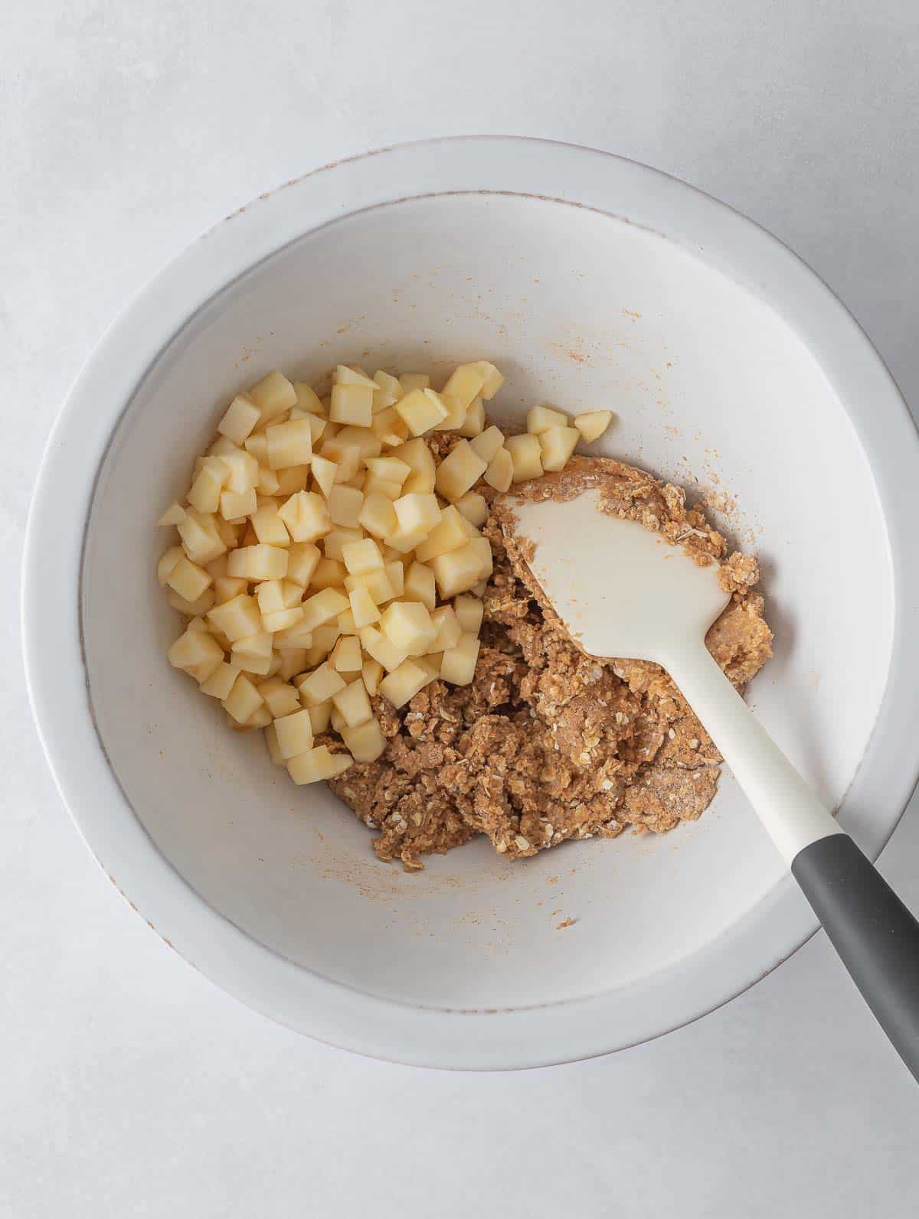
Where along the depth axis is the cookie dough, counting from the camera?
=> 502 mm.
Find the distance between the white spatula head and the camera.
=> 496 mm.
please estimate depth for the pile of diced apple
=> 499 mm.
